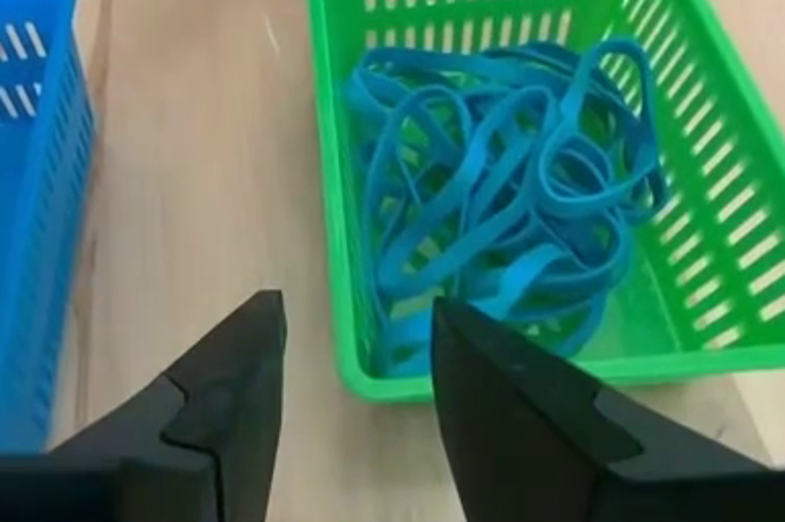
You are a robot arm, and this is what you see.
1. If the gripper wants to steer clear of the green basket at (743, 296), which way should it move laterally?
left
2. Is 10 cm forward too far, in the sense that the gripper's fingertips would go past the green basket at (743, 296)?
yes
